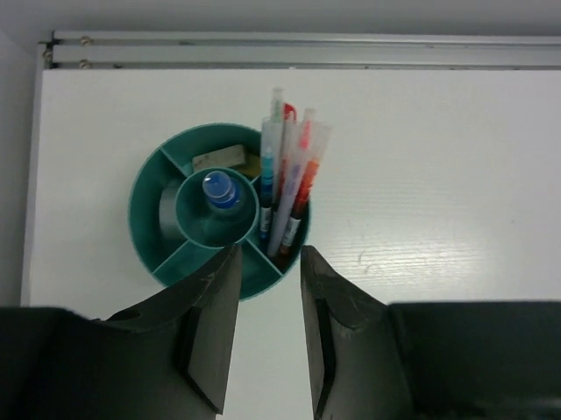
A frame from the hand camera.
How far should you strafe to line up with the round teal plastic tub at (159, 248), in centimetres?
The lateral shift required before the jaws line up with the round teal plastic tub at (159, 248) is 10.0 centimetres left.

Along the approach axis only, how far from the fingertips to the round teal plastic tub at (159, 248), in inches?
Ignoring sideways offset, the round teal plastic tub at (159, 248) is ahead of the fingertips along the approach axis by 3.2 inches.

